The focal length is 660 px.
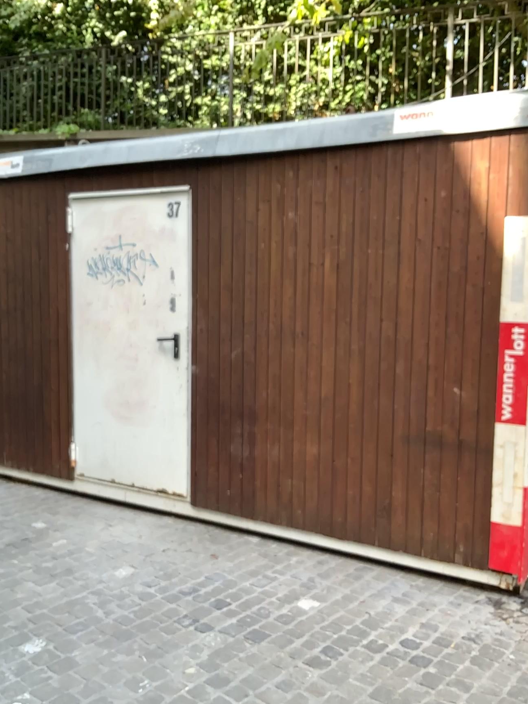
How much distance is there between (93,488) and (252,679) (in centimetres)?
250

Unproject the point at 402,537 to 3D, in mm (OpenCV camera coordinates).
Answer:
(762, 1021, 3590)

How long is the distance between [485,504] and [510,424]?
17.5 inches

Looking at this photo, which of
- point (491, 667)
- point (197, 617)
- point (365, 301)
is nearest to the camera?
point (491, 667)

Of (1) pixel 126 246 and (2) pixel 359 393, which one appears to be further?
(1) pixel 126 246

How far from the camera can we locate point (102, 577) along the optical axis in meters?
3.44

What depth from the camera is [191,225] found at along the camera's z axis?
4141 millimetres

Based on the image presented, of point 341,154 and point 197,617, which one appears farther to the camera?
point 341,154

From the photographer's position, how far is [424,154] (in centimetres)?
338

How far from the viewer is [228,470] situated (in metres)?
4.16

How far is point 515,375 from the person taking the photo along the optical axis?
10.4 feet

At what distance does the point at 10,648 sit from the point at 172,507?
170cm

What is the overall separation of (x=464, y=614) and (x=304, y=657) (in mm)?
862

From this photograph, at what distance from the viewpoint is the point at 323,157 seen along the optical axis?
3.66 metres

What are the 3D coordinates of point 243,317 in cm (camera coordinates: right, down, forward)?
(-13, -21, 401)

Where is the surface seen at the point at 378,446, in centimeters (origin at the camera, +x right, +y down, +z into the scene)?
(63, 52, 361)

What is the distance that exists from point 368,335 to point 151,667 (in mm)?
1949

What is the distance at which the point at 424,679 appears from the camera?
257cm

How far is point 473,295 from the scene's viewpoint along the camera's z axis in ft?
10.8

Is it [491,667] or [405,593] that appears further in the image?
[405,593]

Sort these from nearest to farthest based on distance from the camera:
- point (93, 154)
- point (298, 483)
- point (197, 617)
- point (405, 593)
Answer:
point (197, 617)
point (405, 593)
point (298, 483)
point (93, 154)

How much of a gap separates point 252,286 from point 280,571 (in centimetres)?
164

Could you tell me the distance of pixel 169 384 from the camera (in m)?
4.33
